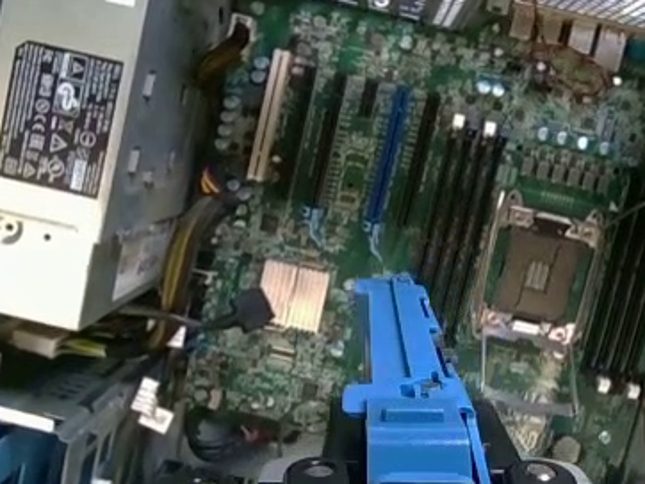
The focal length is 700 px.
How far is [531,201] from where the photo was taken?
0.46 m

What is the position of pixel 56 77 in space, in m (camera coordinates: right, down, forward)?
(-0.122, -0.076, 0.326)

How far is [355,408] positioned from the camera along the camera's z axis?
132 mm

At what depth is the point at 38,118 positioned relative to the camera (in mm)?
329

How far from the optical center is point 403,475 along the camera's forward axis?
11.0 cm

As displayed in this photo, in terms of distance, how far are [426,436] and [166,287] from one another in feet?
1.02

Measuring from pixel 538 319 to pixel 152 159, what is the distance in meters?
0.27

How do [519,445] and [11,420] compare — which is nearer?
[11,420]

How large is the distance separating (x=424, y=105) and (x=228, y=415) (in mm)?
253

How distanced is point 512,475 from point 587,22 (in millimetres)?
383

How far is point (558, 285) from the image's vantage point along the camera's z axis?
46.8 centimetres

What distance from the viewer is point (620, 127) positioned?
0.46 metres

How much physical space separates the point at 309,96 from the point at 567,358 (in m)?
0.25

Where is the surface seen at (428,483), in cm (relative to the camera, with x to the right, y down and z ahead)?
(1.6, 3.7, 10.8)

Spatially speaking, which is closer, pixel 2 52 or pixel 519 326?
pixel 2 52

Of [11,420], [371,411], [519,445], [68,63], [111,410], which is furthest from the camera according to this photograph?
[519,445]

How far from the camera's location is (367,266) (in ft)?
1.57

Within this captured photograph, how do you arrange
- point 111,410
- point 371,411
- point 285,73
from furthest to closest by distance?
1. point 285,73
2. point 111,410
3. point 371,411

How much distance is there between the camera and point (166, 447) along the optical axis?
1.580 ft

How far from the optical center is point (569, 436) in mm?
482

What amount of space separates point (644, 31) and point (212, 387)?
0.37 metres

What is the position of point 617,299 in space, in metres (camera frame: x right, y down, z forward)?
(0.200, 0.039, 0.465)

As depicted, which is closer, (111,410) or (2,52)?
(2,52)
